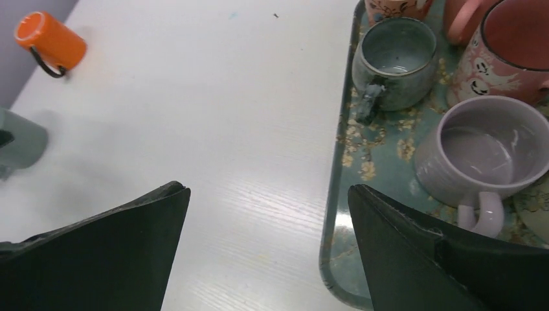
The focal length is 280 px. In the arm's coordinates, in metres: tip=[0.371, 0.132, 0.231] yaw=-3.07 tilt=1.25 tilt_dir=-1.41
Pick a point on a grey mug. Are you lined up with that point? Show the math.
Grey mug: at (395, 61)
Where the gripper would land if it went straight down: (315, 229)
Offset right in the picture: about 0.115 m
Offset up in the picture: about 0.190 m
Picture right, in the arm's axes = (cos(yaw), sin(yaw)) = (cos(-3.07), sin(-3.07)) = (-0.997, -0.072)
Picture up, in the arm's axes = (-sin(yaw), cos(yaw)) = (0.072, -0.997)
Move = offset right * picture right + offset up * picture up = 0.115 * (-0.997, -0.072) + 0.190 * (0.072, -0.997) = (-0.101, -0.198) m
New position = tip + move = (0.371, 0.132) + (-0.101, -0.198) = (0.270, -0.066) m
Length of the move = sqrt((-0.101)^2 + (-0.198)^2) = 0.222 m
Lined up (within 0.02 m)? 0.222 >= 0.02, so no
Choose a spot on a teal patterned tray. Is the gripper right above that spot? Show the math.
Teal patterned tray: at (374, 147)
Where the gripper would land if it went straight down: (315, 229)
Offset right in the picture: about 0.082 m
Offset up in the picture: about 0.100 m
Picture right, in the arm's axes = (cos(yaw), sin(yaw)) = (cos(-3.07), sin(-3.07)) = (-0.997, -0.072)
Picture up, in the arm's axes = (-sin(yaw), cos(yaw)) = (0.072, -0.997)
Move = offset right * picture right + offset up * picture up = 0.082 * (-0.997, -0.072) + 0.100 * (0.072, -0.997) = (-0.075, -0.106) m
New position = tip + move = (0.371, 0.132) + (-0.075, -0.106) = (0.296, 0.026) m
Length of the move = sqrt((-0.075)^2 + (-0.106)^2) = 0.130 m
Lined up (within 0.02 m)? 0.130 >= 0.02, so no
